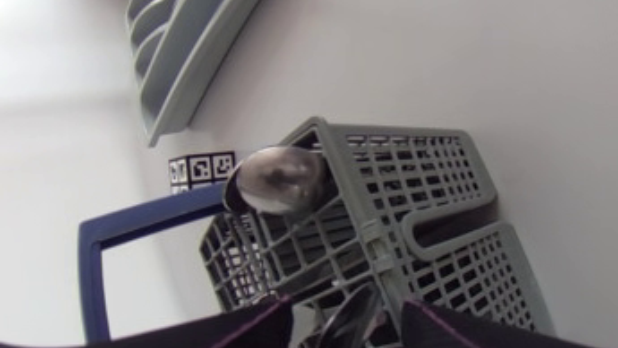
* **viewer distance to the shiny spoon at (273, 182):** 15 centimeters.
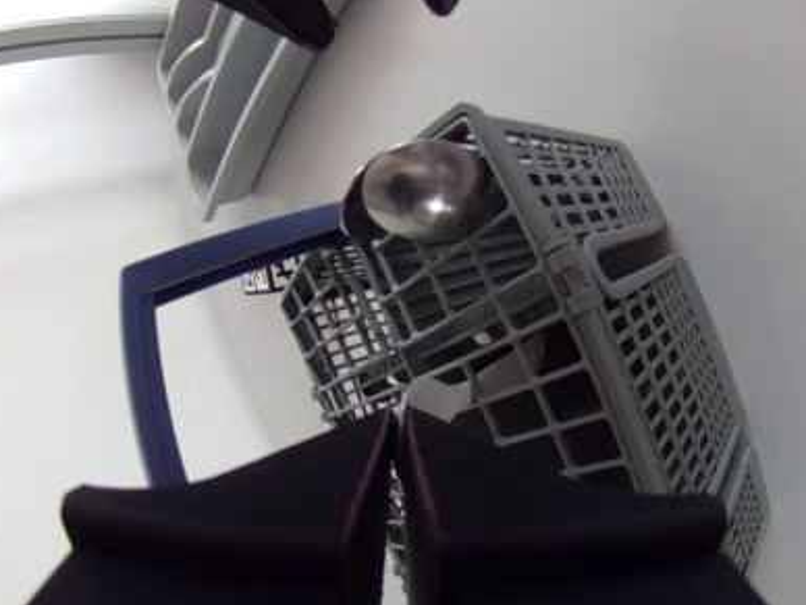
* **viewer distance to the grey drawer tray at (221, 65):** 39 centimeters.
